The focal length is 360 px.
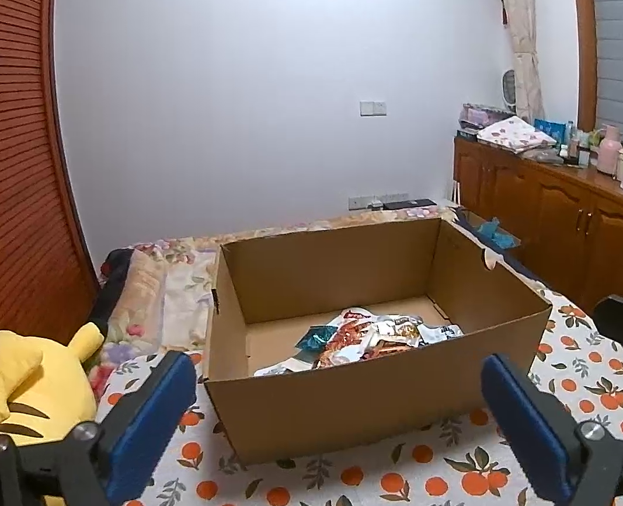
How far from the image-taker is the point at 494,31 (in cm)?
186.3

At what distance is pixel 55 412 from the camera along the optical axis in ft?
1.380

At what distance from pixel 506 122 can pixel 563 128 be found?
1.133ft

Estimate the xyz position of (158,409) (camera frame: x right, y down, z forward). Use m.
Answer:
(-0.043, 0.043, 0.087)

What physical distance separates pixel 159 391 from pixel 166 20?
2105 millimetres

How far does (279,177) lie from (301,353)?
5.887 ft

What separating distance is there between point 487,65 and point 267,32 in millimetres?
1446

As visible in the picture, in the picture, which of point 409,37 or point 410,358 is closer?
point 410,358

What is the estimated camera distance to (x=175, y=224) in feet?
6.819

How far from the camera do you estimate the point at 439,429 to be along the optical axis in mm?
305

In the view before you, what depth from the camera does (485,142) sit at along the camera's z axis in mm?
1750

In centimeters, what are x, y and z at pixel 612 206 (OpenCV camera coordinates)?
(118.7, -18.8, 104.6)

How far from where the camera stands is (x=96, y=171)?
1.829m

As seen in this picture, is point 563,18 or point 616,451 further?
point 563,18

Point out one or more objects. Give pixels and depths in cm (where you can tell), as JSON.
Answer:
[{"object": "wooden cabinet", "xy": [576, 216], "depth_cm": 126.1}, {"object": "yellow plush toy", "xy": [33, 379]}, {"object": "open cardboard box", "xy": [378, 391], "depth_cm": 26.1}]

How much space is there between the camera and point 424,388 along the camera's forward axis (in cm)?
27.3

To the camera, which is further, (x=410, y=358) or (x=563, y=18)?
(x=563, y=18)

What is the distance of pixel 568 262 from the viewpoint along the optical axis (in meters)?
1.354
